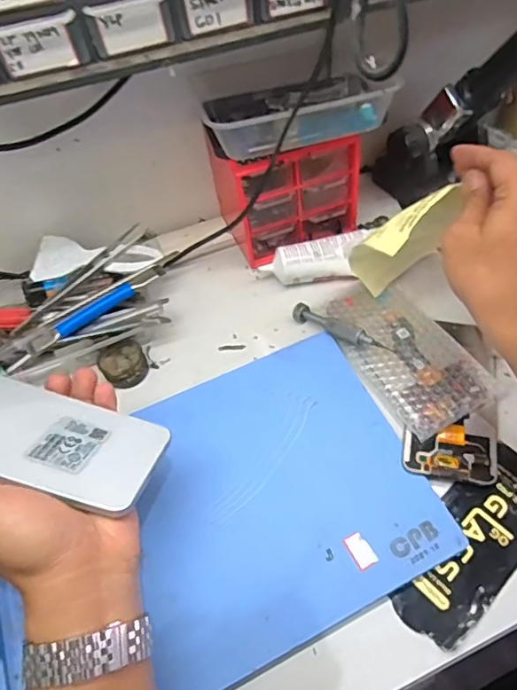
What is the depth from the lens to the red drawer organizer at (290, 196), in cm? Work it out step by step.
Edges: (209, 163), (361, 163)
Physical span parallel to the image plane ≈ 15.6 cm
Span in the image = 361 - 209 = 152 px
Focal length ≈ 530 px
Depth = focal length · physical span / span in the image = 530 · 15.6 / 152 = 54.4 cm
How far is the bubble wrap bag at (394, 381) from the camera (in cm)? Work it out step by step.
Edges: (351, 291), (462, 419)
Physical span parallel to the image plane ≈ 15.2 cm
Span in the image = √((462 - 351)² + (419 - 291)²) = 169 px
Depth = focal length · physical span / span in the image = 530 · 15.2 / 169 = 47.7 cm
